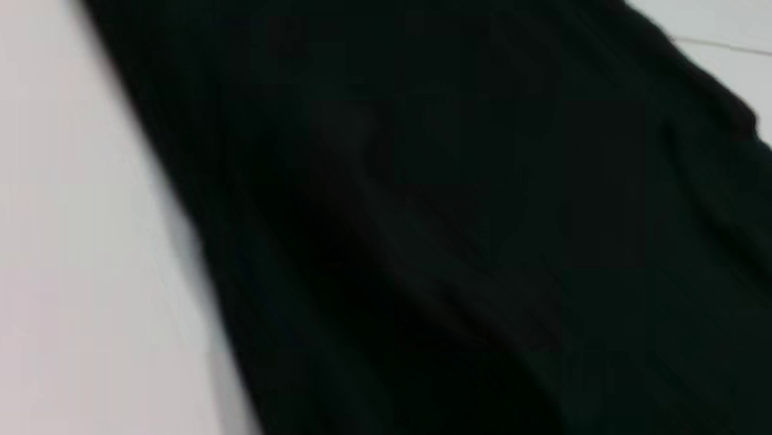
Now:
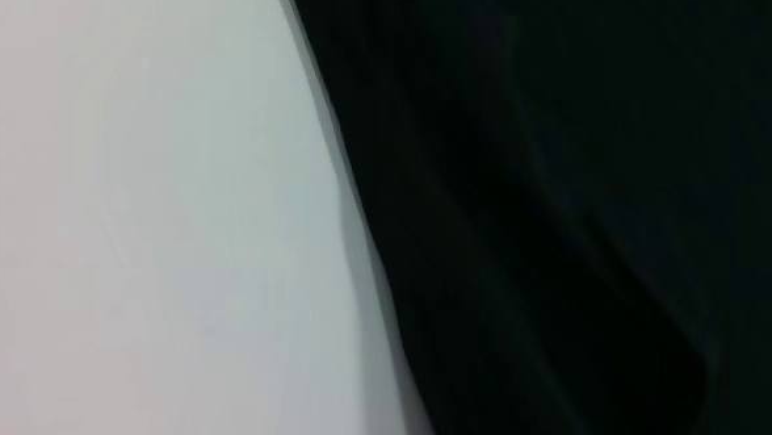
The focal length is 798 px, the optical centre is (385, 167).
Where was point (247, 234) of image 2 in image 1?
[76, 372]
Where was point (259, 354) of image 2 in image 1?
out of view
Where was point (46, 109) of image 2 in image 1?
out of view
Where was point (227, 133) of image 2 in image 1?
[54, 265]
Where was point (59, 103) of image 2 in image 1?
out of view
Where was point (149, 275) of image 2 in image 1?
out of view
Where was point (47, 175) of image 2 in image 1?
out of view
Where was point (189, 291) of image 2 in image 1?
out of view
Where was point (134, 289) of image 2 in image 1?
out of view
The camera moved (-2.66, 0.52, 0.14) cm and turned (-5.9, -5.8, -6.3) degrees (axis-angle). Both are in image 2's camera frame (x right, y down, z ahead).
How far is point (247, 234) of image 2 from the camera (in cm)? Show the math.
Match in image 1: (76, 372)
Lens distortion: small
Without the rotation = (76, 372) rotated by (5.9, 5.8, 6.3) degrees = (155, 252)
Shift in x = 155 − 247 = -92 px
Pixels from centre = 155 − 385 = -230 px
Depth = (focal length × move right − pixels from centre × move ahead) ÷ shift = (798 × (-2.66) − (-230) × 0.14) ÷ (-92) = (-2122.68 − (-32.2)) ÷ (-92) = -2090.48 ÷ (-92) = 22.7 cm
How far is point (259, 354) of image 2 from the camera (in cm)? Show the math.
Match in image 1: out of view, so can't triangulate
Depth ≈ 21.5 cm
